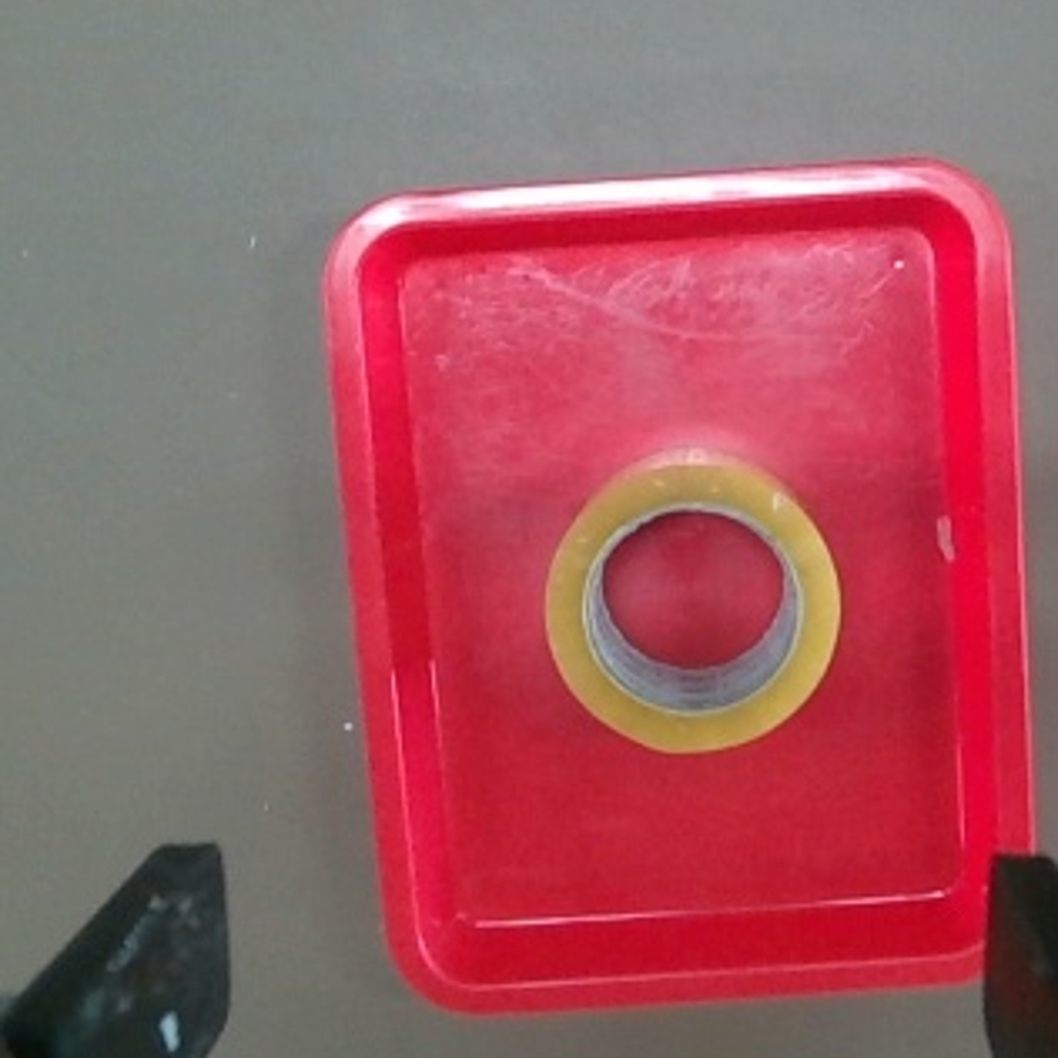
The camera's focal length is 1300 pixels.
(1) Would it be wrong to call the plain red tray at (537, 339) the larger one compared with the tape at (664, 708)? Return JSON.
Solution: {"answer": "no"}
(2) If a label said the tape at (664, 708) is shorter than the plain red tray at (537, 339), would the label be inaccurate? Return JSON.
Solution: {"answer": "no"}
